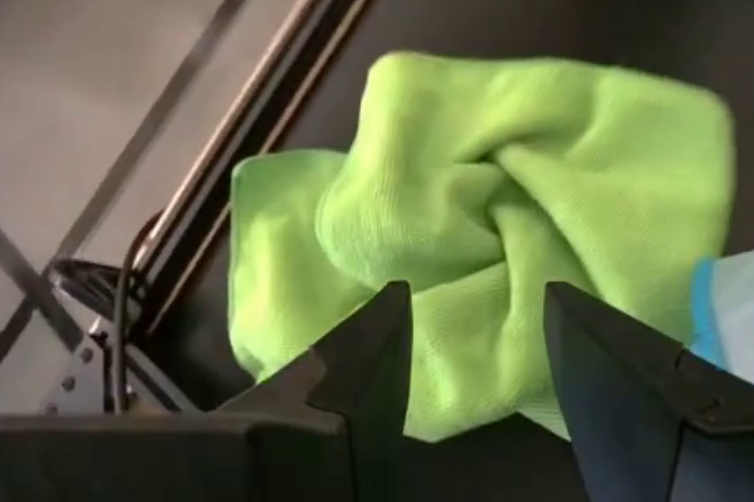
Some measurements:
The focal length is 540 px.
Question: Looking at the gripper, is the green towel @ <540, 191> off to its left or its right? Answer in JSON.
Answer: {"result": "right"}

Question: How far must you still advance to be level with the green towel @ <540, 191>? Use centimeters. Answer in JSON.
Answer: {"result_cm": 13.0}

